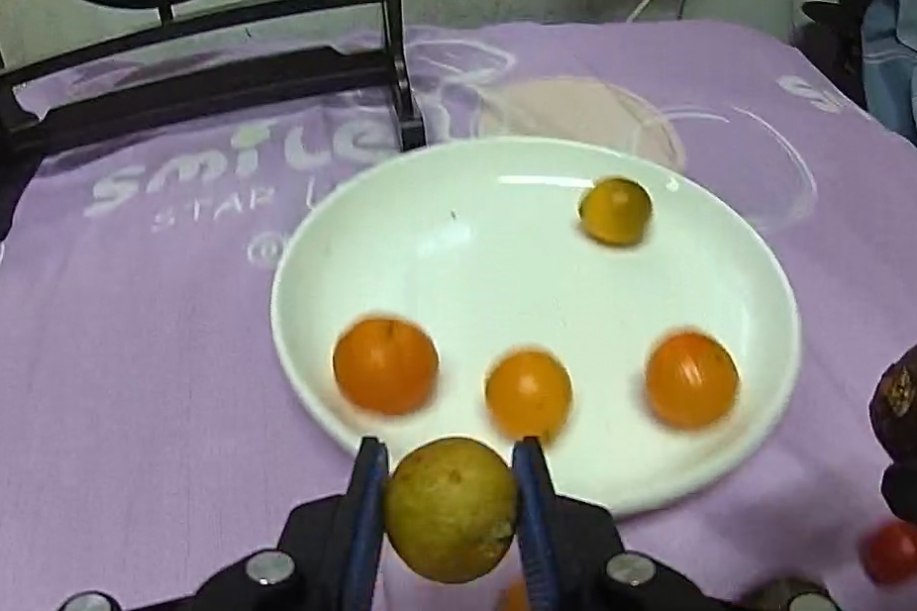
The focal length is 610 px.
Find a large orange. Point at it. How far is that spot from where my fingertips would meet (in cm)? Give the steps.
Where the fingertips would meet: at (445, 458), depth: about 13.1 cm
Large orange: at (383, 360), depth: about 24.2 cm
Forward = object depth - fingertip depth = 24.2 - 13.1 = 11.1 cm
Right of the fingertips: about -2.5 cm
Down from the fingertips: about -1.0 cm
Straight-line distance = sqrt(forward^2 + right^2 + down^2) = sqrt(11.1^2 + (-2.5)^2 + (-1.0)^2) = 11.4 cm
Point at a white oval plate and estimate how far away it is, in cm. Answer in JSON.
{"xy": [465, 240], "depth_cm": 35.1}
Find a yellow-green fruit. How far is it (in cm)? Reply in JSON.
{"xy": [449, 494], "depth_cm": 10.1}
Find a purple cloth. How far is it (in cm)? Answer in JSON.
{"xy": [52, 414], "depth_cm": 26.1}
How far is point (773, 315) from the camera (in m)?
0.27
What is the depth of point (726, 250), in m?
0.32
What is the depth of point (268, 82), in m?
0.44
